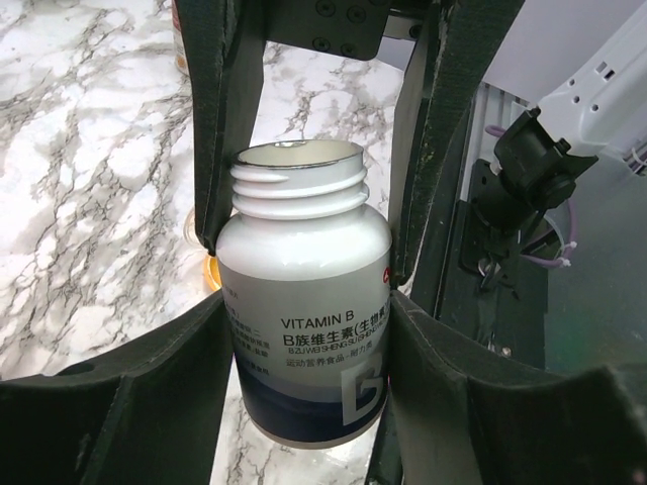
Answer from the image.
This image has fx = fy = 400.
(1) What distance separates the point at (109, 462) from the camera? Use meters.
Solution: About 0.065 meters.
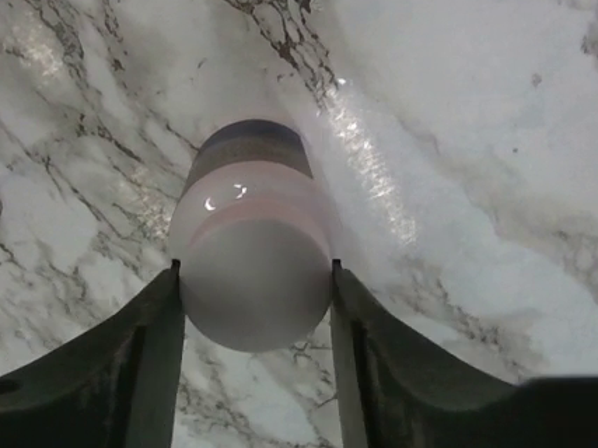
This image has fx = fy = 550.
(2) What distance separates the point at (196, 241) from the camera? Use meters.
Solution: About 0.133 meters.
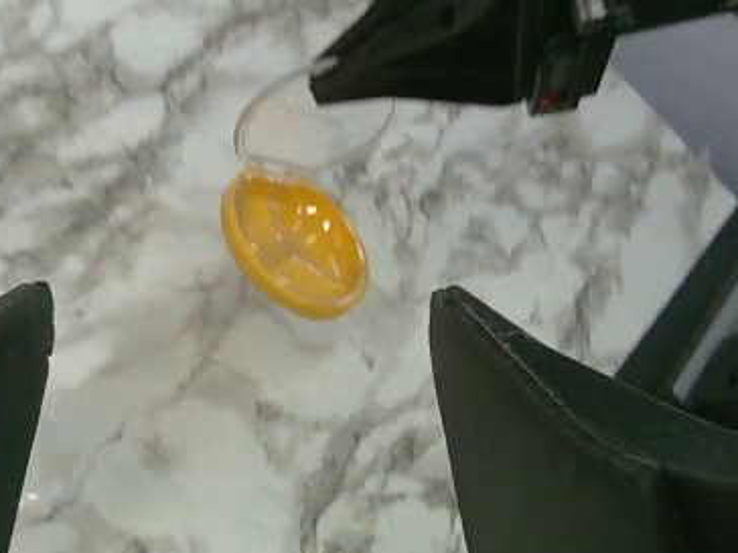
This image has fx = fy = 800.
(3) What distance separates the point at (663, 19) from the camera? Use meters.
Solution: About 0.259 meters.
